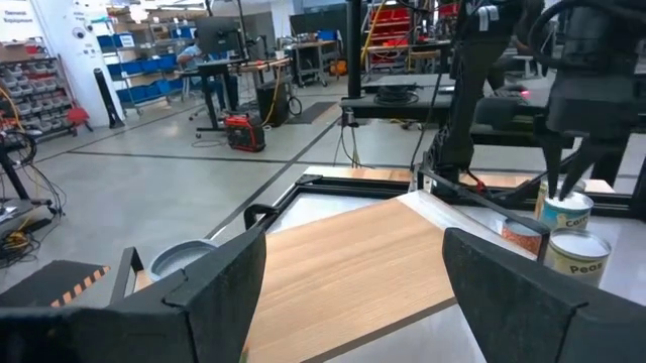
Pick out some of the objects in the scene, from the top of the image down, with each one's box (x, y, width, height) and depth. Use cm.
1. black computer monitor: [196, 17, 46, 37]; 384.0 cm
2. blue storage bin: [317, 30, 20, 10]; 599.7 cm
3. blue storage bin: [97, 35, 16, 12]; 518.5 cm
4. blue storage bin: [157, 54, 20, 16]; 563.5 cm
5. blue storage bin: [139, 59, 20, 14]; 555.8 cm
6. black standing desk: [197, 59, 48, 74]; 401.9 cm
7. blue storage bin: [122, 62, 20, 13]; 547.0 cm
8. blue storage bin: [154, 80, 18, 15]; 578.1 cm
9. blue storage bin: [145, 82, 17, 17]; 570.7 cm
10. blue storage bin: [116, 89, 16, 14]; 549.9 cm
11. red black generator: [224, 114, 41, 38]; 372.3 cm
12. wooden board: [304, 166, 107, 17]; 94.0 cm
13. wooden board: [248, 199, 206, 164]; 32.9 cm
14. peas can: [544, 228, 68, 58]; 40.6 cm

